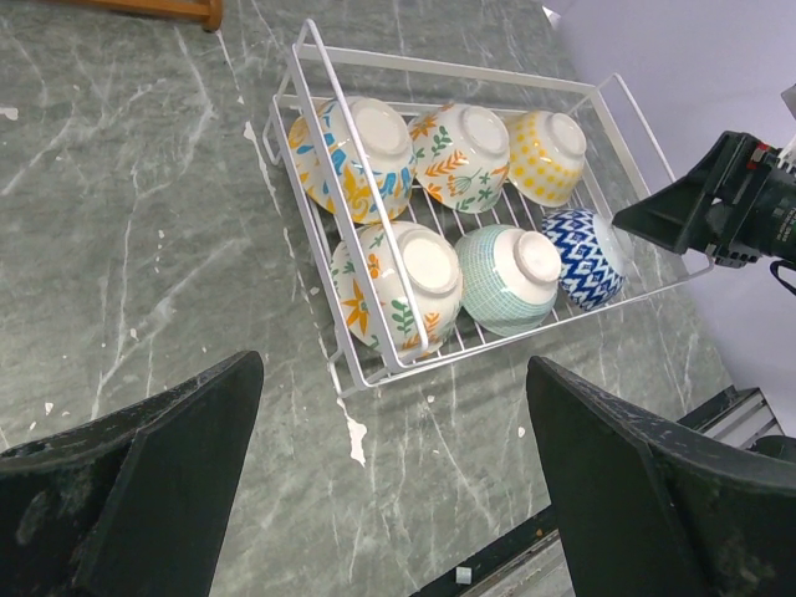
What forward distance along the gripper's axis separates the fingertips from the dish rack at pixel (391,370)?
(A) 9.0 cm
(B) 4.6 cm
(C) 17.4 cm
A
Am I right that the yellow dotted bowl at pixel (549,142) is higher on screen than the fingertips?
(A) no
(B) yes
B
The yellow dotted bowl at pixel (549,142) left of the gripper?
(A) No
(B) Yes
A
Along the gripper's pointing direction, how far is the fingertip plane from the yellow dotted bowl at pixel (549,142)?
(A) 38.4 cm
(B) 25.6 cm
A
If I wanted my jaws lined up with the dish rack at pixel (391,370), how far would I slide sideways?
0.6 cm left.
